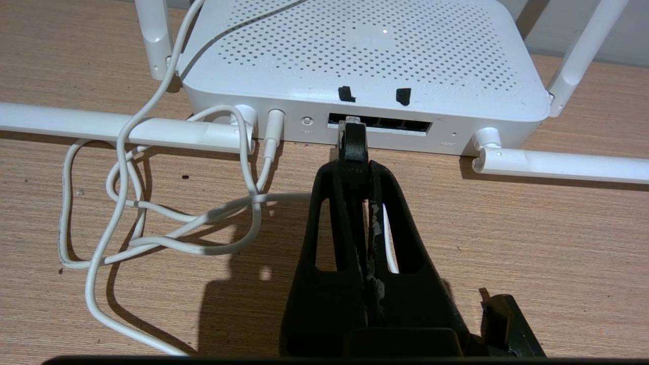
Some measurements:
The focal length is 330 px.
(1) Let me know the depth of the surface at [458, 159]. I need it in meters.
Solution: Around 0.197 meters.
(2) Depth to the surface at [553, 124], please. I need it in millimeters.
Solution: The surface at [553, 124] sits about 222 millimeters away.
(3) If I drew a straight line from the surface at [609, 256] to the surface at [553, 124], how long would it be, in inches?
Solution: About 3.7 inches, straight-line.
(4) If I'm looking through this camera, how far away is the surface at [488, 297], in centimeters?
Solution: Approximately 15.5 centimeters.
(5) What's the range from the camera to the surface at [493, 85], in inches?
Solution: The surface at [493, 85] sits about 7.1 inches away.
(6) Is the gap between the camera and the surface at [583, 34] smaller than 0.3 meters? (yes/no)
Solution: yes
